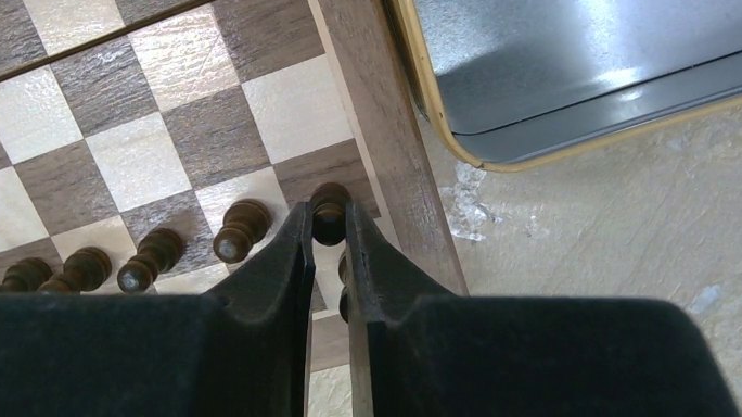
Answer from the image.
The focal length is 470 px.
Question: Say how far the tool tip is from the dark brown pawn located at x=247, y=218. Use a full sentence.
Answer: Right now, the dark brown pawn located at x=247, y=218 is 3.1 cm from the gripper tips.

